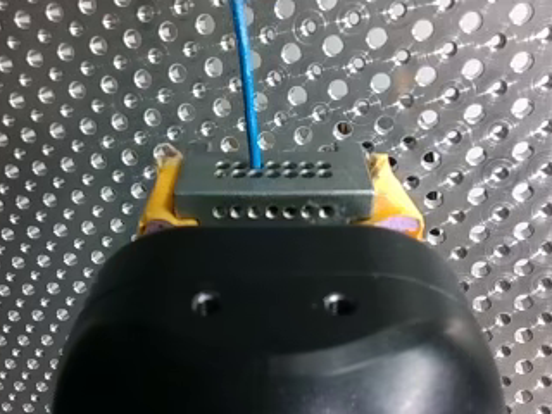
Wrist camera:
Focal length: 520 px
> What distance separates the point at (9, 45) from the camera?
279 millimetres.
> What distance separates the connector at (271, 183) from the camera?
114 millimetres.
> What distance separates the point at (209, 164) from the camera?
121 millimetres.
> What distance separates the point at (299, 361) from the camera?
66 millimetres.
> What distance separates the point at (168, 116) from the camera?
275 millimetres.
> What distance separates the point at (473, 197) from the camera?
259 millimetres.
